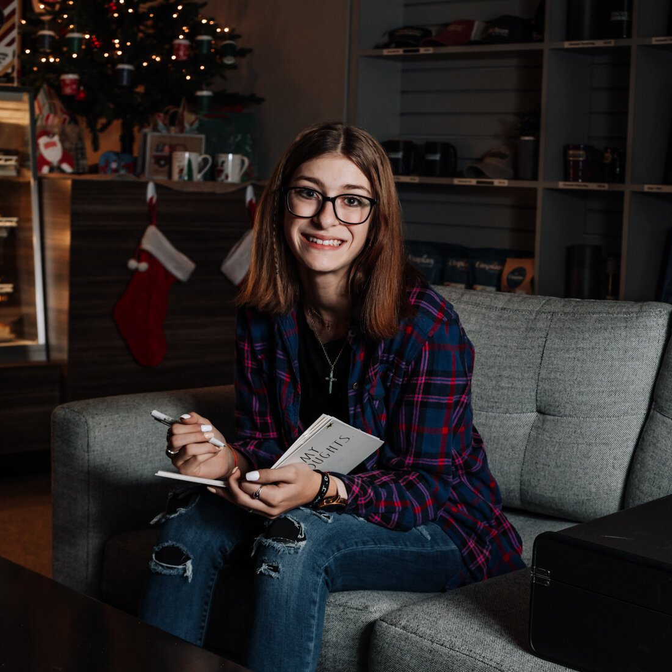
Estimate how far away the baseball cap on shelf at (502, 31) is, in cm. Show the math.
Edges: (481, 30), (533, 28)
True size ≈ 20.2 cm
Size in the image = √((533 - 481)² + (30 - 28)²) = 52 px
Focal length ≈ 1060 px
Distance from the camera = focal length × true size / size in the image = 1060 × 20.2 / 52 = 411.8 cm
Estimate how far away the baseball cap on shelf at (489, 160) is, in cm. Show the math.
Edges: (464, 170), (513, 170)
True size ≈ 19.4 cm
Size in the image = 513 - 464 = 49 px
Distance from the camera = focal length × true size / size in the image = 1060 × 19.4 / 49 = 419.7 cm
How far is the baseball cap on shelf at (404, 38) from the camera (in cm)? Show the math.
Edges: (381, 38), (433, 36)
True size ≈ 21.9 cm
Size in the image = √((433 - 381)² + (38 - 36)²) = 52 px
Distance from the camera = focal length × true size / size in the image = 1060 × 21.9 / 52 = 446.4 cm
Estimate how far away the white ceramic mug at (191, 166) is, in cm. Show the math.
Edges: (171, 165), (211, 165)
True size ≈ 16.6 cm
Size in the image = 211 - 171 = 40 px
Distance from the camera = focal length × true size / size in the image = 1060 × 16.6 / 40 = 439.9 cm
